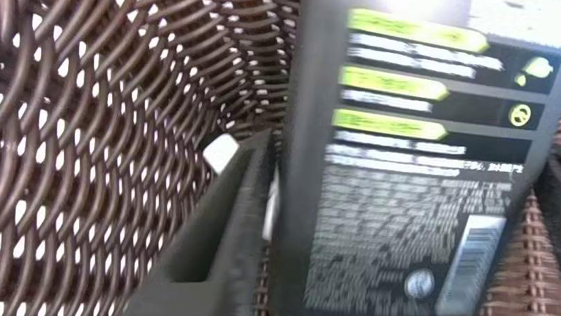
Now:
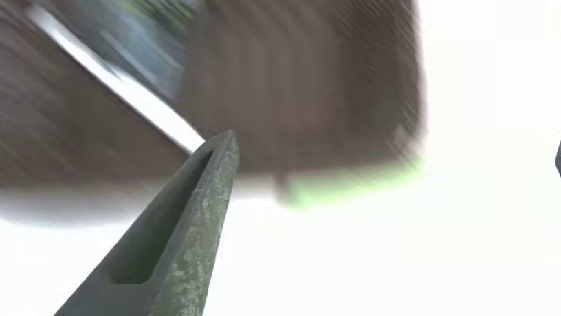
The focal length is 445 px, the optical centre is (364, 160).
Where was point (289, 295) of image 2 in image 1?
out of view
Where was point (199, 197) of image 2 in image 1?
on the gripper
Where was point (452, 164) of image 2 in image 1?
out of view
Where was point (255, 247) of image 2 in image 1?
out of view
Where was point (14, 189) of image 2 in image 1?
out of view
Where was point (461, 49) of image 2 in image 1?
out of view
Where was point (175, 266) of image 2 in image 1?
on the gripper
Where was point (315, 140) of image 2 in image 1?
out of view
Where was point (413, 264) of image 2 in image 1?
out of view
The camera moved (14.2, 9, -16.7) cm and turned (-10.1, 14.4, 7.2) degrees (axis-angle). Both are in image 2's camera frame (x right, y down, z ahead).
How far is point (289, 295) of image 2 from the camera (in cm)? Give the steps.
Same point in image 1: out of view, so can't triangulate
Depth by eye ~ 33.6 cm
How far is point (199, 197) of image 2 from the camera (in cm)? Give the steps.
Same point in image 1: it moves with the camera, so can't triangulate
Depth by eye ~ 9.3 cm
